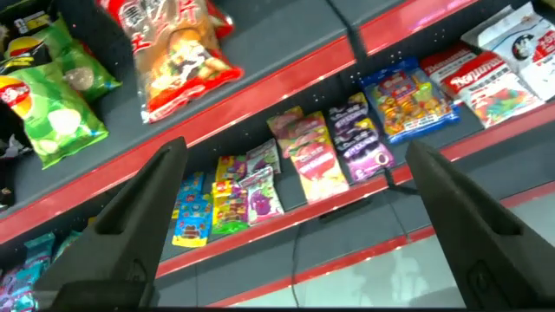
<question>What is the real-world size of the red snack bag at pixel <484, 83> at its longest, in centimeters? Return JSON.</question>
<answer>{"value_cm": 16.3}</answer>
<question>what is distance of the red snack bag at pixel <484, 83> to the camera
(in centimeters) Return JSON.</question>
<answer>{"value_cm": 66.1}</answer>
